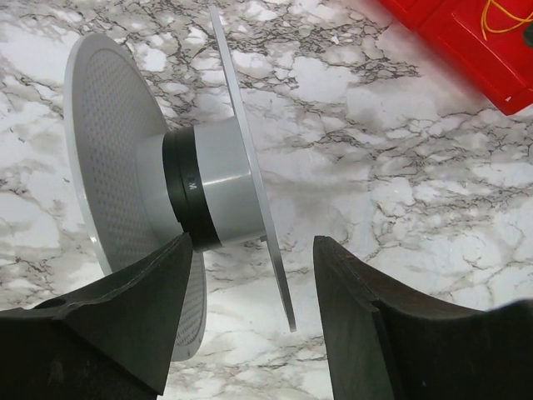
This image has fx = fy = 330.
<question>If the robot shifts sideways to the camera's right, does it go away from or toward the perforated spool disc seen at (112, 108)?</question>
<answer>away from</answer>
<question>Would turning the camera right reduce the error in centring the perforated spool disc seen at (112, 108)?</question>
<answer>no</answer>
